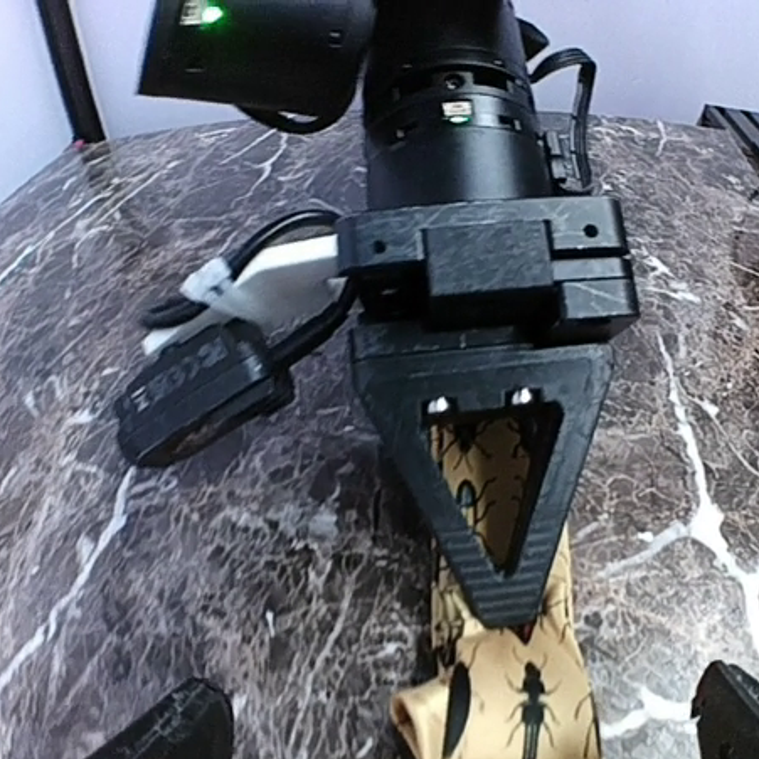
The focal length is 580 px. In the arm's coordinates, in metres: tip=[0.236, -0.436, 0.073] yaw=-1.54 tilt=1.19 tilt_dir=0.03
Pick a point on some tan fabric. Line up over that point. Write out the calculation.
Tan fabric: at (502, 731)
Spot straight below the gripper: (468, 744)
Gap right in the image ≈ 0.008 m
Gap up in the image ≈ 0.004 m
Image right, in the arm's axes = (cos(yaw), sin(yaw)) = (cos(-1.54), sin(-1.54)) = (0.031, -1.000)
Image up, in the arm's axes = (-sin(yaw), cos(yaw)) = (1.000, 0.031)
Move = gap right * image right + gap up * image up = 0.008 * (0.031, -1.000) + 0.004 * (1.000, 0.031) = (0.004, -0.008) m
Goal = tip + move = (0.236, -0.436) + (0.004, -0.008) = (0.240, -0.444) m
Length of the move = sqrt(0.004^2 + (-0.008)^2) = 0.009 m
Lined up before the move (within 0.02 m)? 0.009 < 0.02, so yes
